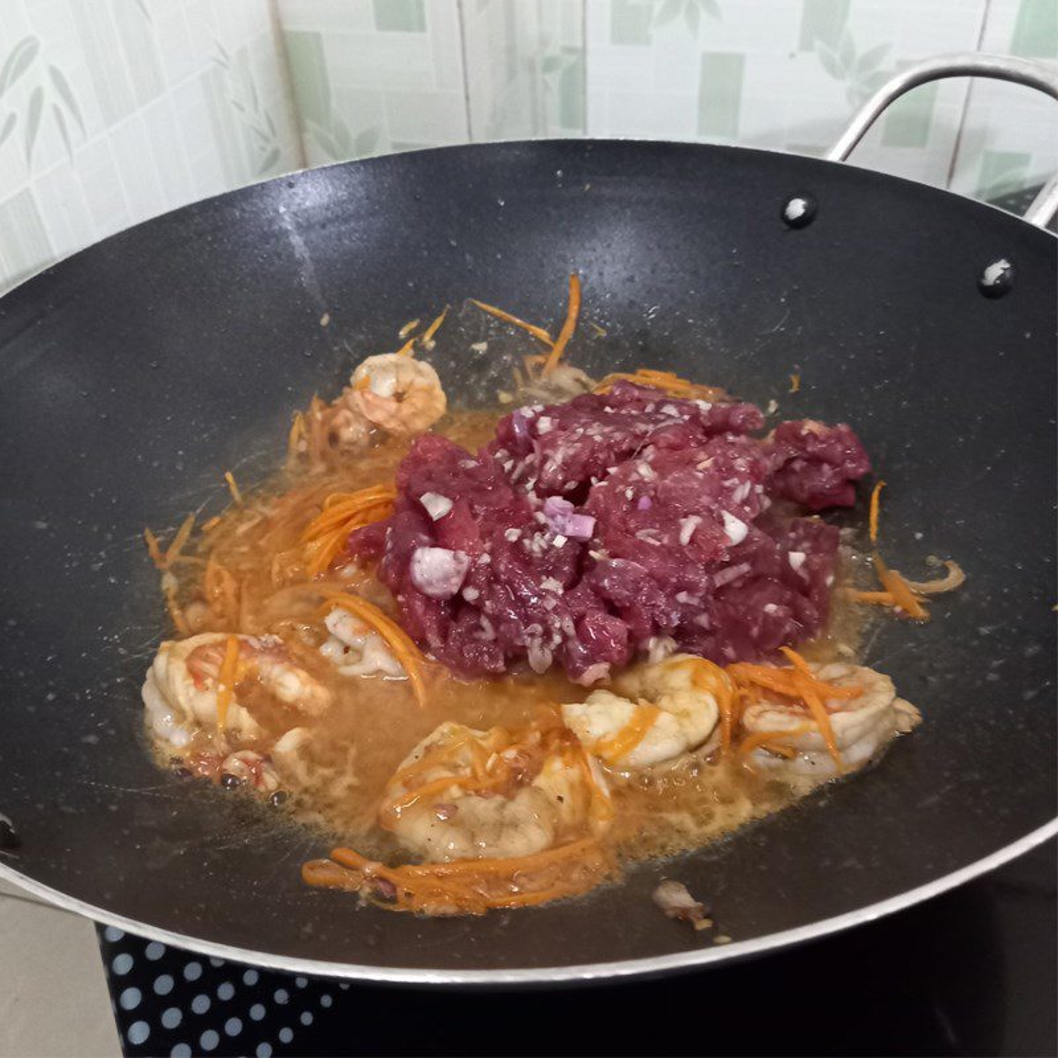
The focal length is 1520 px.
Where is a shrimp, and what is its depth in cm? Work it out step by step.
Pixel: (493, 792)
Edges: (382, 803), (602, 784)
Span in the image = sqrt((602 - 382)**2 + (803 - 784)**2) = 221 px
Real span ~ 5.5 cm
Depth = focal length * real span / span in the image = 1520 * 5.5 / 221 = 37.8 cm
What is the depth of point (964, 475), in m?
0.441
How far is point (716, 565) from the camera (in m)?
0.418
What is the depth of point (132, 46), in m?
0.471
